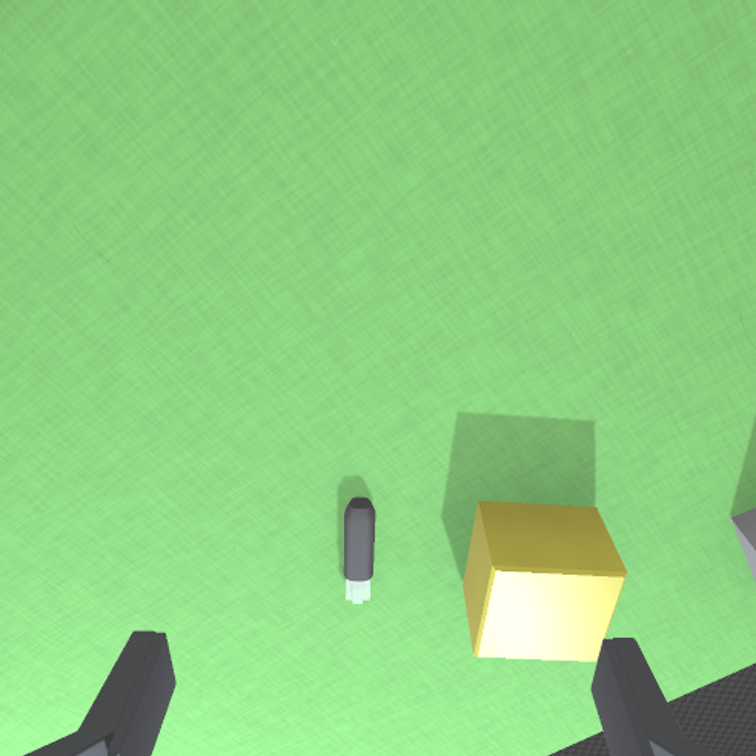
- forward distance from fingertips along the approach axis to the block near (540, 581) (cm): 8.9
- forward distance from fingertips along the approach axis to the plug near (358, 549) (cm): 11.8
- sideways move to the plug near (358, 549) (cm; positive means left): 1.5
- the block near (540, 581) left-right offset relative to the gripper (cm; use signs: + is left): -6.1
